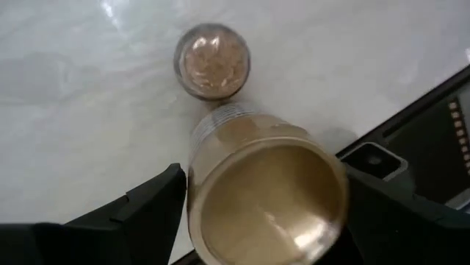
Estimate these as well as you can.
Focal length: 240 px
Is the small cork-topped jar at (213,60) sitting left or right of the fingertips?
left
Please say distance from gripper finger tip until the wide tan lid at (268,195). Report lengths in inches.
0.7 inches
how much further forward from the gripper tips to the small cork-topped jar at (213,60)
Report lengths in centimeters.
1.7 centimeters
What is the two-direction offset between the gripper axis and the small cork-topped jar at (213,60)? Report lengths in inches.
0.8 inches left, 2.0 inches up
